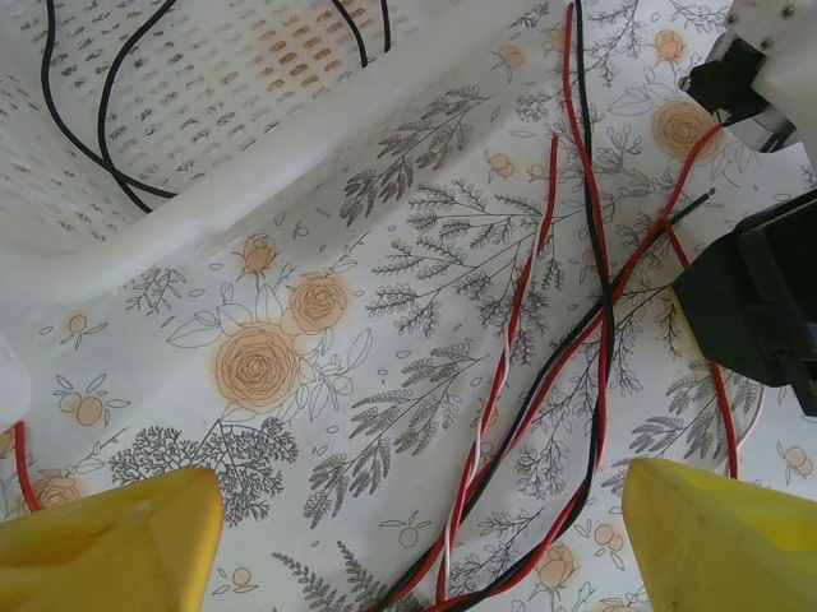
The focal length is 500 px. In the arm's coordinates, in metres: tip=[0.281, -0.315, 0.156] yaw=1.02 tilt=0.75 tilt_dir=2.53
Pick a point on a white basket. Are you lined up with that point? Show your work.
White basket: at (208, 124)
Going straight down, the gripper lands at: (405, 469)
Error right in the image: about -0.101 m
Error up in the image: about 0.172 m
Image right, in the arm's axes = (cos(yaw), sin(yaw)) = (cos(1.02), sin(1.02)) = (0.523, 0.852)
Image up, in the arm's axes = (-sin(yaw), cos(yaw)) = (-0.852, 0.523)
Move = error right * image right + error up * image up = -0.101 * (0.523, 0.852) + 0.172 * (-0.852, 0.523) = (-0.199, 0.004) m
Goal = tip + move = (0.281, -0.315) + (-0.199, 0.004) = (0.082, -0.311) m
Length of the move = sqrt((-0.199)^2 + 0.004^2) = 0.199 m
Lined up (within 0.02 m)? 0.199 >= 0.02, so no
